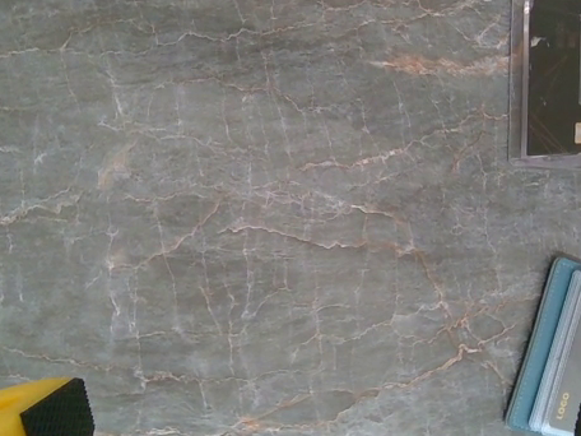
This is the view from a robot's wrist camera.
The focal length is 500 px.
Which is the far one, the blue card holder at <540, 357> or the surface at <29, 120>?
the blue card holder at <540, 357>
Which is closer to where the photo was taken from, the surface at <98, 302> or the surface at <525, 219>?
the surface at <98, 302>
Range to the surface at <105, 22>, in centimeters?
around 24.6 cm
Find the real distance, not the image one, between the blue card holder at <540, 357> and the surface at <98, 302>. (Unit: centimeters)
around 24.1 cm
